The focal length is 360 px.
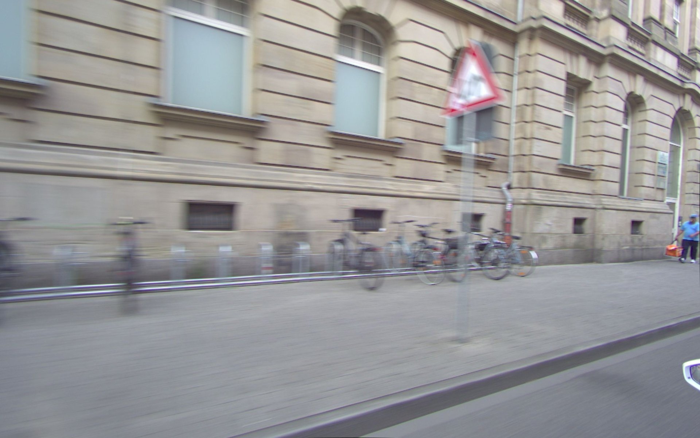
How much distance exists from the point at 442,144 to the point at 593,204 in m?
6.11

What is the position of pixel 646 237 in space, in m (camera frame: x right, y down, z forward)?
(10.91, 0.58, 13.32)

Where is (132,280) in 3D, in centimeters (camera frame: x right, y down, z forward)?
(-309, 79, 503)

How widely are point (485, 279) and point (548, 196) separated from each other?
191 inches

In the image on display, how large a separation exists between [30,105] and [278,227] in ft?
13.5

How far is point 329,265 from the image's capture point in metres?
7.14

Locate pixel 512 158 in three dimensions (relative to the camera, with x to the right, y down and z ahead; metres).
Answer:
(4.69, -1.79, 10.55)

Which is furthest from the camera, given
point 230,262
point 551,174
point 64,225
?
point 551,174

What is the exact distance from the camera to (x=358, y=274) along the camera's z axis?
21.1 feet

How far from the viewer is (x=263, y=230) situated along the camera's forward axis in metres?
6.88

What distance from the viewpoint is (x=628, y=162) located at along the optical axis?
13261mm

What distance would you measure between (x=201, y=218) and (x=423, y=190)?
204 inches

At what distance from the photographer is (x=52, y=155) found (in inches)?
212

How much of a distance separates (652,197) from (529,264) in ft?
32.3

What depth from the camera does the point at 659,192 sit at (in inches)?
563

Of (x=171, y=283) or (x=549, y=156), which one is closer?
(x=171, y=283)

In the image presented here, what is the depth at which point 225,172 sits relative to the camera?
663 cm

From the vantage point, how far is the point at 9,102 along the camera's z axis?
519 cm

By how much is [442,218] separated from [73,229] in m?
7.57

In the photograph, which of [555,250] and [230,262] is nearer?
[230,262]

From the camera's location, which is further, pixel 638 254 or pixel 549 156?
pixel 638 254

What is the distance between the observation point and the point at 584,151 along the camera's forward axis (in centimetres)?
1189

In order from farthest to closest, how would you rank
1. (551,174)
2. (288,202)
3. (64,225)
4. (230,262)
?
(551,174), (288,202), (230,262), (64,225)
